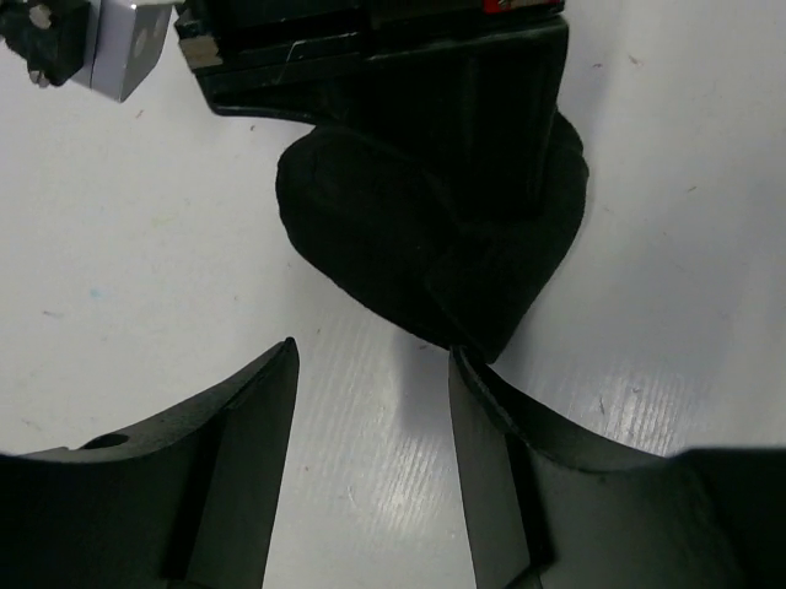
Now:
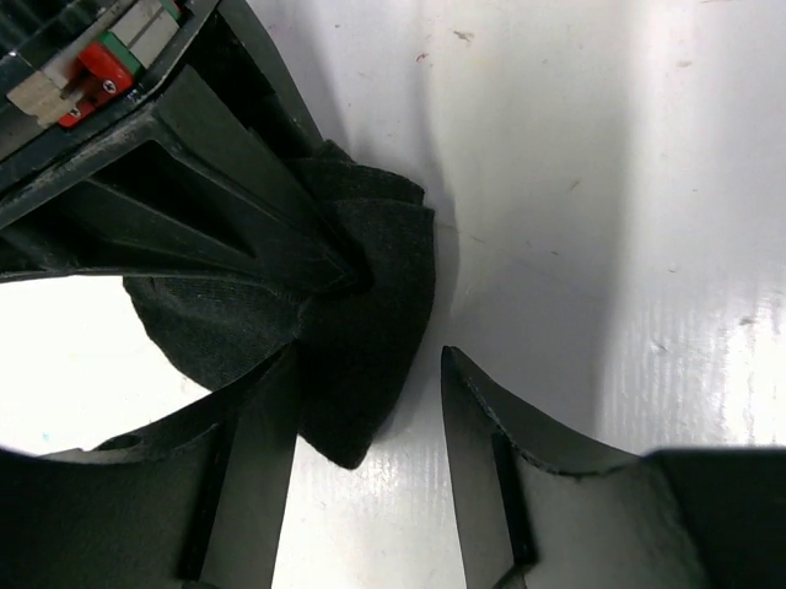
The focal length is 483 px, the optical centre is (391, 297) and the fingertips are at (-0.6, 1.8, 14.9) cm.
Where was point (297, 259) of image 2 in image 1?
[504, 179]
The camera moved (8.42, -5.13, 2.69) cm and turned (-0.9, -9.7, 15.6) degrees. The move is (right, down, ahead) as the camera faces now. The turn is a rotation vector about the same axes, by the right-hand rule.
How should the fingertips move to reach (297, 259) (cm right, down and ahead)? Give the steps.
In image 1: (504, 179)
Lens distortion: small
Corrected for the turn = (504, 179) rotated by (0.9, 9.7, -15.6) degrees = (554, 126)
Shift in x = 554 - 297 = 257 px
Pixels from centre = 554 - 391 = 163 px
Depth = (focal length * move right - pixels from centre * move ahead) / shift = (483 * 8.42 - 163 * 2.69) / 257 = (4066.86 - 438.47) / 257 = 3628.39 / 257 = 14.1 cm
Right of the camera = (x - centre x) * depth / focal length = (297 - 391) * 14.1 / 483 = -2.7 cm
Down from the camera = (y - centre y) * depth / focal length = (259 - 297) * 14.1 / 483 = -1.1 cm
Offset = (right, down, depth) - fingertips = (-2.7, -1.1, 14.1) - (-0.6, 1.8, 14.9) = (-2.1, -2.9, -0.8) cm
Would closing now pinch that exact spot? no
